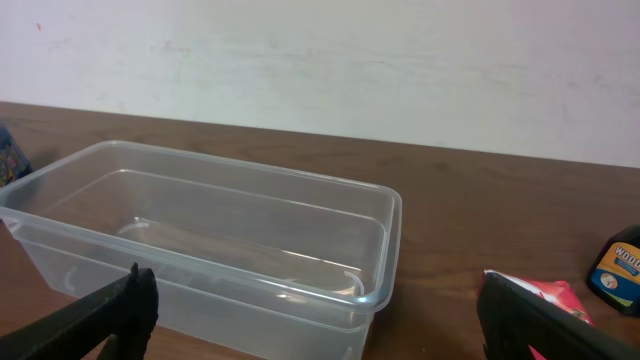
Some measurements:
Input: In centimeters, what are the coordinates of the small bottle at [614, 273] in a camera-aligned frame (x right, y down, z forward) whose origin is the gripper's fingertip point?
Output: [27.0, 5.1, 19.7]
